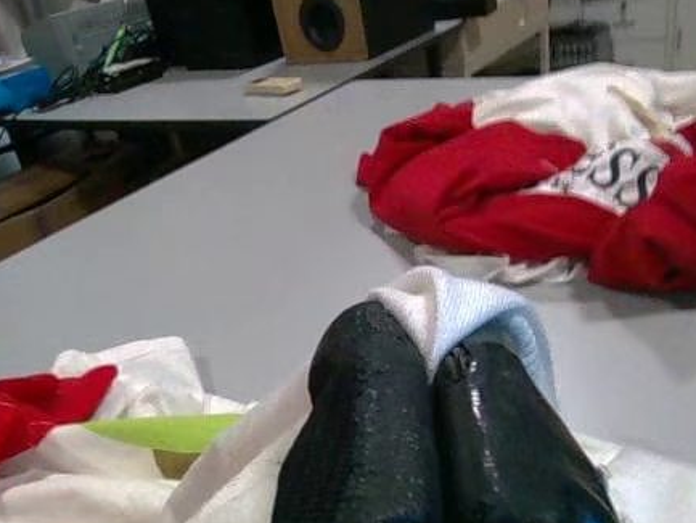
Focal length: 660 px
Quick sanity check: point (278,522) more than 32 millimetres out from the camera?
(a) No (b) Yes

(b) Yes

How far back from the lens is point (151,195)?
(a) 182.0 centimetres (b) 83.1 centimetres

(b) 83.1 centimetres

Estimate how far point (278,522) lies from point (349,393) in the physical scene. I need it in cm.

1.5 centimetres

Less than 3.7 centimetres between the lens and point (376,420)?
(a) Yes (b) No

(b) No

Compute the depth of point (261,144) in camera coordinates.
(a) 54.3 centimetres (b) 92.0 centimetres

(b) 92.0 centimetres

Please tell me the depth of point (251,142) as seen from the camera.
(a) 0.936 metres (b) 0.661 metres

(a) 0.936 metres

